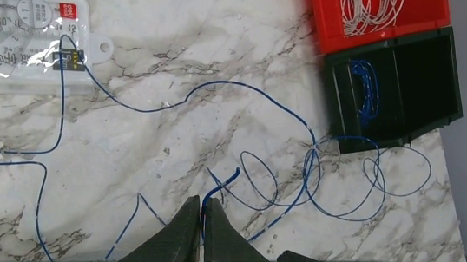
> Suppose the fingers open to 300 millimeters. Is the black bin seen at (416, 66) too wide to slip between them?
no
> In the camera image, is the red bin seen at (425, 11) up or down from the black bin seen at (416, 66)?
up
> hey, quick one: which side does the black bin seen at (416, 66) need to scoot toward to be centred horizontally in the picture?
left
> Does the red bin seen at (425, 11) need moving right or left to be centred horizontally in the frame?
left
